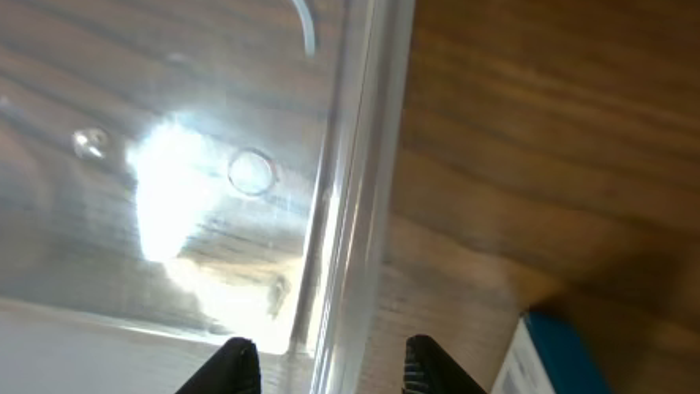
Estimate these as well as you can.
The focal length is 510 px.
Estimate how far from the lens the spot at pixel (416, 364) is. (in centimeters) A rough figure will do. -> It's 9 cm away.
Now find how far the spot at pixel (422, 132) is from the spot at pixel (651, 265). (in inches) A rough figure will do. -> I'd say 4 in.
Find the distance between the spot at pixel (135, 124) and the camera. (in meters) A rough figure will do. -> Its depth is about 0.18 m.
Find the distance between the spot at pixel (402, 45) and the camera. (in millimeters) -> Maybe 166 mm.
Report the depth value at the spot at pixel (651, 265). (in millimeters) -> 193 mm, roughly.
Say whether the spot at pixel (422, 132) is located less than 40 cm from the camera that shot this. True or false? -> True.
